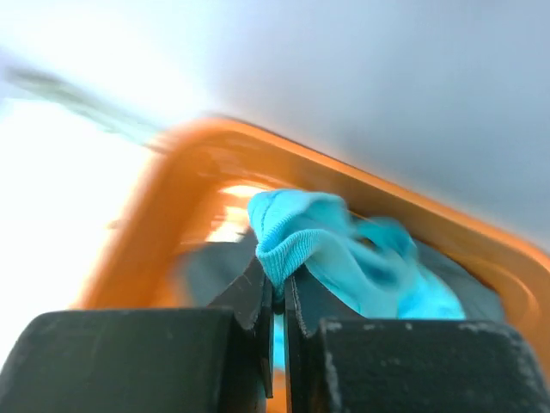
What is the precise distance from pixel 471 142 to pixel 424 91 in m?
0.04

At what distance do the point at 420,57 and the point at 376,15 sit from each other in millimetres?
28

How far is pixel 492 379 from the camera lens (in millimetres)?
29

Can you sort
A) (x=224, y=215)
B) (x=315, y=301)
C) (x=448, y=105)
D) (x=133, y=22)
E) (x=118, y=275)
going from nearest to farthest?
(x=315, y=301), (x=448, y=105), (x=133, y=22), (x=118, y=275), (x=224, y=215)

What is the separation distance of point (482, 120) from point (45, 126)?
0.57 m

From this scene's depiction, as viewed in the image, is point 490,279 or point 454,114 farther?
point 490,279

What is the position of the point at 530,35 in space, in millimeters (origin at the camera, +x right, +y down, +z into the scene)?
(93, -66, 125)

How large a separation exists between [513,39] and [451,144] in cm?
7.5

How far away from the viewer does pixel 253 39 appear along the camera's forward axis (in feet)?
0.63

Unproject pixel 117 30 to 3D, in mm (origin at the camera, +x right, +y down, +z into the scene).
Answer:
(-124, -137, 252)

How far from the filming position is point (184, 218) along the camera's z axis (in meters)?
0.39

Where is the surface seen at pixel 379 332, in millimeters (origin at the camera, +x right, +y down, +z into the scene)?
(9, 12, 32)

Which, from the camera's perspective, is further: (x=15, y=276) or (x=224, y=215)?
(x=15, y=276)

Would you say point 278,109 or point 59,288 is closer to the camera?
point 278,109

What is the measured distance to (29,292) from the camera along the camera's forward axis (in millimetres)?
462

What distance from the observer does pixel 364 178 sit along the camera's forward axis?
0.28 metres

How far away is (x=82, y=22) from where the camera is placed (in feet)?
0.88

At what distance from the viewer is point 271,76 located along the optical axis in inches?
8.42

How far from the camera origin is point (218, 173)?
386mm

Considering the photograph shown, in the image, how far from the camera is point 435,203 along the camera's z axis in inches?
10.59

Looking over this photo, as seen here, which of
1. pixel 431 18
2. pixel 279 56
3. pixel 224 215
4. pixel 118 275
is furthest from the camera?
pixel 224 215

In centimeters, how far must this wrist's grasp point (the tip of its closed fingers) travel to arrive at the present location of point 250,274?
4.6

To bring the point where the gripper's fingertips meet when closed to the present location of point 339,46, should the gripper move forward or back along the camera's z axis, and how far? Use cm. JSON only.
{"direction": "forward", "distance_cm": 1.9}

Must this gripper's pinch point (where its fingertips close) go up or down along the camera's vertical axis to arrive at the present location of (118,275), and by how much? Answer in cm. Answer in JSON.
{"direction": "down", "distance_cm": 4.1}

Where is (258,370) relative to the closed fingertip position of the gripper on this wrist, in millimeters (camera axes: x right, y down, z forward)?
(-2, 8, -95)

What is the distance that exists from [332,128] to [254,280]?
0.551 ft

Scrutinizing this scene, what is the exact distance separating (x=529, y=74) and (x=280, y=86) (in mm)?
134
